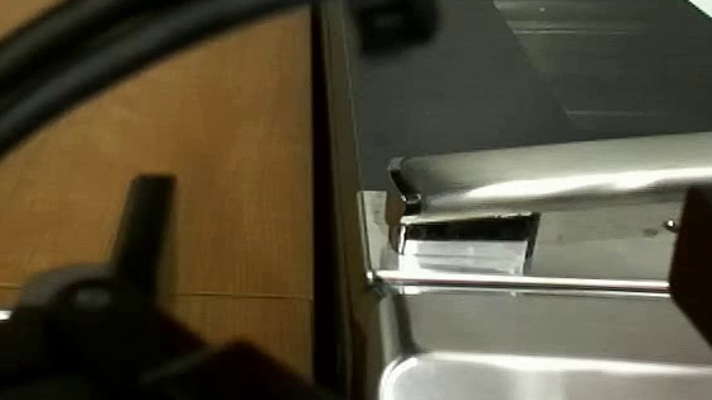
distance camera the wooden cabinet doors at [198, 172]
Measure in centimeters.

63.7 cm.

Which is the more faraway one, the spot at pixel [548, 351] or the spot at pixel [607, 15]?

The spot at pixel [607, 15].

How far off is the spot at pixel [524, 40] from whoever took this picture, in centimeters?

63.7 cm.

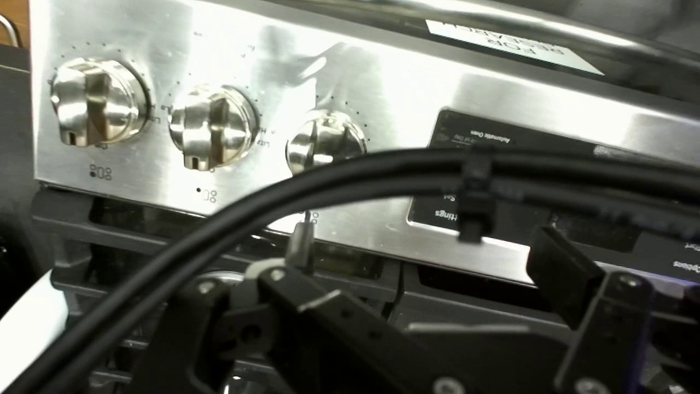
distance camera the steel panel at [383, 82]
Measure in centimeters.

24.3 cm.

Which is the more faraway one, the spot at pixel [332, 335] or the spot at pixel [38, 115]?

The spot at pixel [38, 115].

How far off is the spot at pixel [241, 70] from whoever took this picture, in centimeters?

24.3 cm.

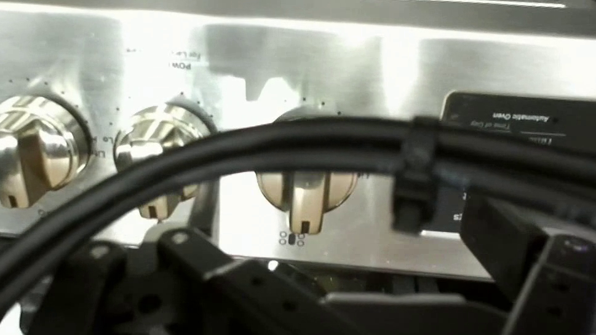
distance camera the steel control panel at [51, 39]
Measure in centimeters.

20.7 cm.

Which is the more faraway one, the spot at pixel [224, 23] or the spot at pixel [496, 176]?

The spot at pixel [224, 23].

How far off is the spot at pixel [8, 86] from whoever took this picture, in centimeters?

22.0 cm.

